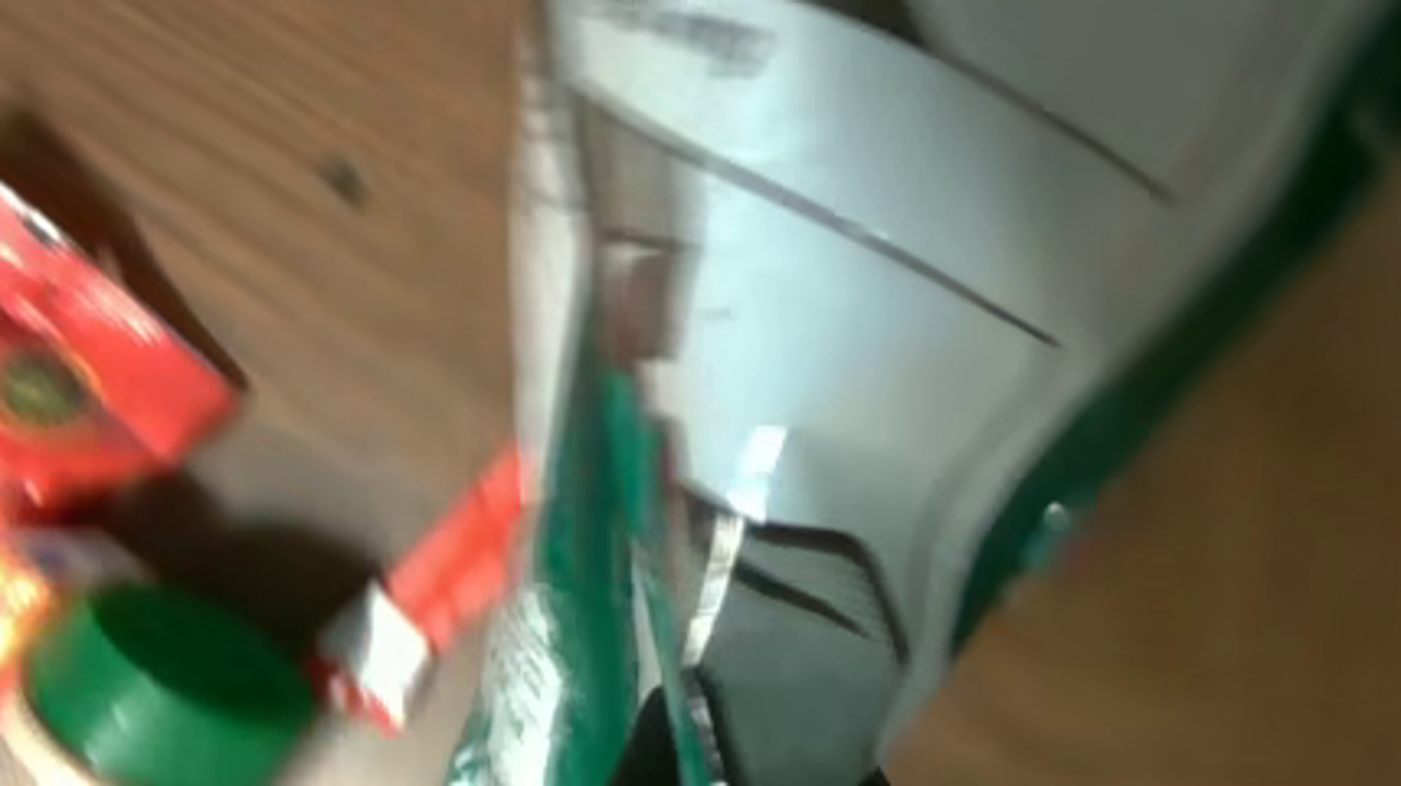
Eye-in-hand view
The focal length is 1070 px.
<question>Is the green lid at (165, 692) more than 1.8 inches in width?
[a] No
[b] Yes</question>
<answer>b</answer>
<question>State which way the green lid at (165, 692) must move sideways for it to be horizontally centred in the photo.
[a] right
[b] left</question>
<answer>a</answer>
